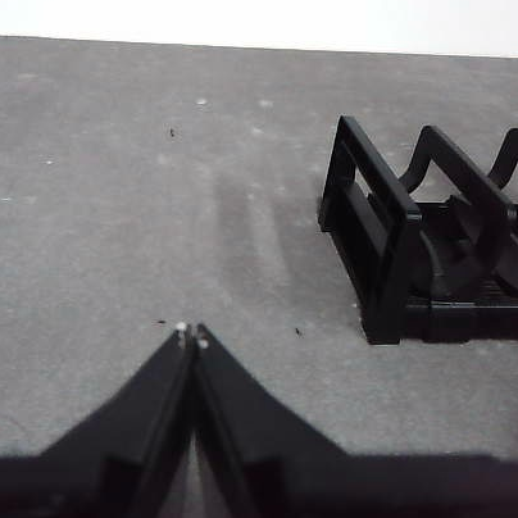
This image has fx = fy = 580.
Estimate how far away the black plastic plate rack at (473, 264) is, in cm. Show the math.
Actual size ≈ 11.0 cm
Edge pixels: (455, 144), (455, 341)
Size in the image = 341 - 144 = 197 px
Depth = focal length * actual size / size in the image = 580 * 11.0 / 197 = 32.4 cm
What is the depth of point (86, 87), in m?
0.59
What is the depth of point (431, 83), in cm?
65.7
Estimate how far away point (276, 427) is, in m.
0.09
